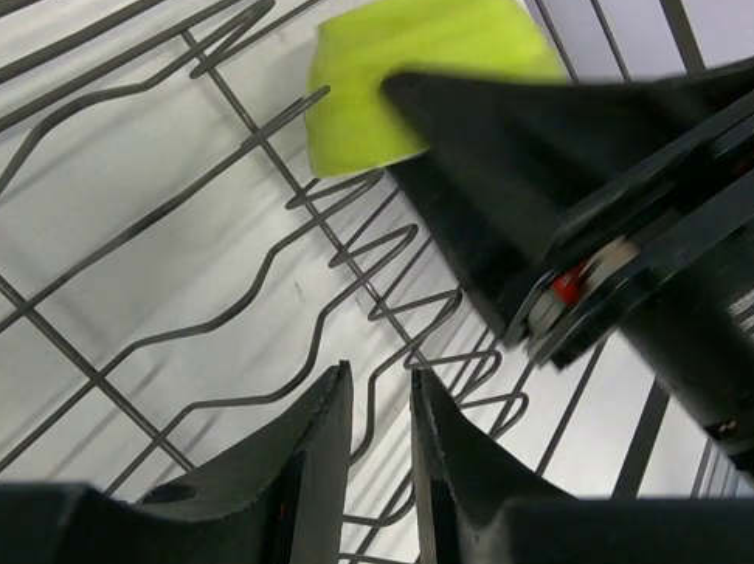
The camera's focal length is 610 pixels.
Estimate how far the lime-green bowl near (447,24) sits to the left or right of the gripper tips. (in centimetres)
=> 1.9 cm to the right
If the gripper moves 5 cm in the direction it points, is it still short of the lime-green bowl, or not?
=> Yes
